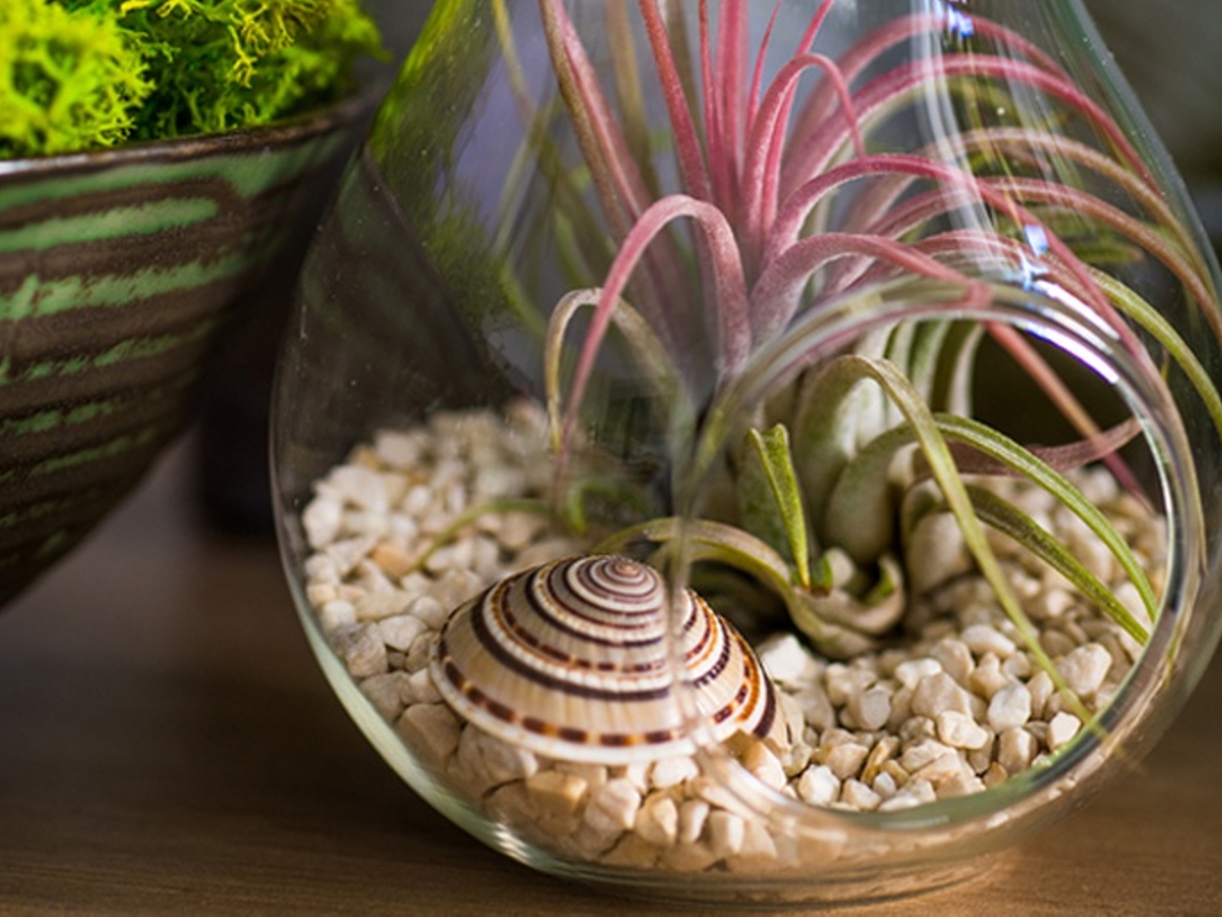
Q1. Estimate how far from the lens the pink air plant leaf located at [630, 261] is.
A1. Approx. 28.0 cm.

Q2. Can you estimate how long the striped shell located at [598, 666] is?
A2. Approx. 3.7 cm.

